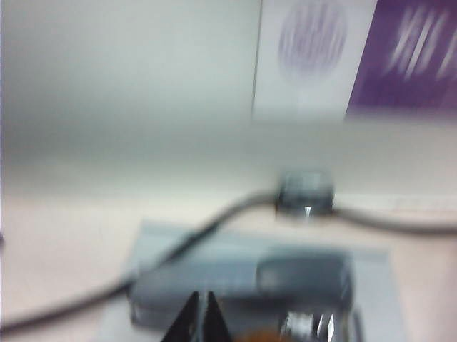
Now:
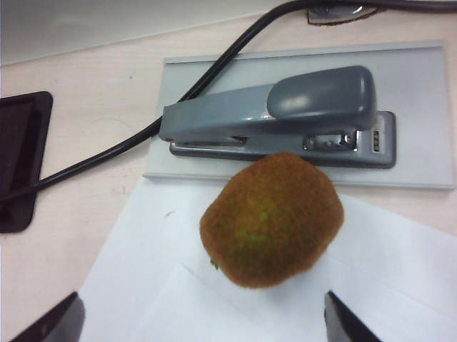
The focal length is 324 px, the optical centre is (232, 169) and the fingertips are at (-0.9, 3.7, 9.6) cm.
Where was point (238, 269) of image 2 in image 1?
out of view
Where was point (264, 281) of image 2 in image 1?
out of view
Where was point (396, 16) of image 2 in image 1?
[344, 226]
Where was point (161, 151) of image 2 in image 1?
[116, 318]
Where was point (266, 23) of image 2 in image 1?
[241, 209]
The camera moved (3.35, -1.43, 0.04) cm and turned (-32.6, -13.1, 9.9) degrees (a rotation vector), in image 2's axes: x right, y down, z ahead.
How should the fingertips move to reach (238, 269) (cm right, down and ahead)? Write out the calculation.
Match in image 1: out of view, so can't triangulate
Estimated depth ≈ 13.6 cm
Right of the camera = (x - centre x) · depth / focal length = (238 - 232) · 13.6 / 324 = 0.3 cm
Down from the camera = (y - centre y) · depth / focal length = (269 - 169) · 13.6 / 324 = 4.2 cm
From the fingertips = (right, down, depth) - fingertips = (0.3, 4.2, 13.6) - (-0.9, 3.7, 9.6) = (1.2, 0.5, 4.0) cm
Would closing now pinch that exact spot? no
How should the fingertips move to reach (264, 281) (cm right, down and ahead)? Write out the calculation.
Match in image 1: out of view, so can't triangulate
Estimated depth ≈ 13.4 cm
Right of the camera = (x - centre x) · depth / focal length = (264 - 232) · 13.4 / 324 = 1.3 cm
Down from the camera = (y - centre y) · depth / focal length = (281 - 169) · 13.4 / 324 = 4.6 cm
From the fingertips = (right, down, depth) - fingertips = (1.3, 4.6, 13.4) - (-0.9, 3.7, 9.6) = (2.2, 0.9, 3.8) cm
Would closing now pinch that exact spot? no
